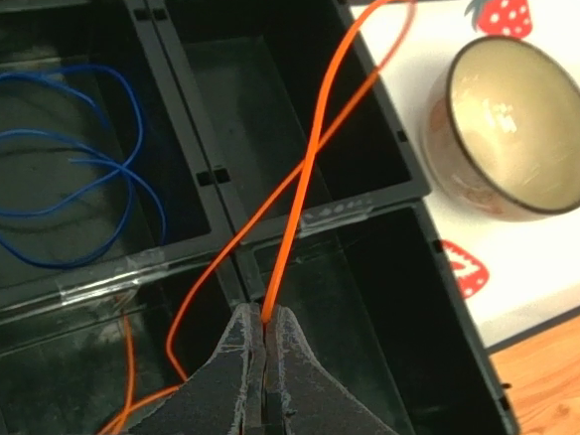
Pixel <110, 70> has a depth from the camera of 35 centimetres.
The estimated depth of pixel <1, 424> from the camera is 23 centimetres.
Between pixel <259, 182> and pixel <145, 339>, the lens is nearest to pixel <145, 339>.
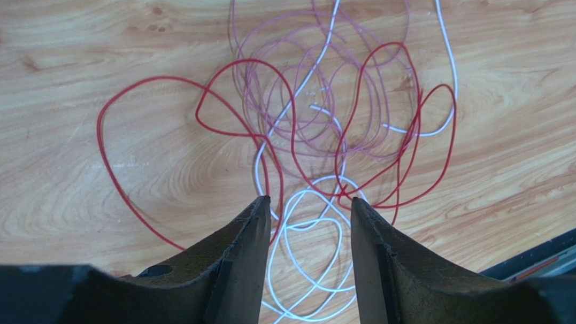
Pixel <545, 264> has a depth from the camera of 38 centimetres.
The estimated depth of pixel <36, 189> from the camera is 22 centimetres.
Between pixel <120, 152> and pixel <335, 216>, the lens is nearest to pixel <120, 152>.
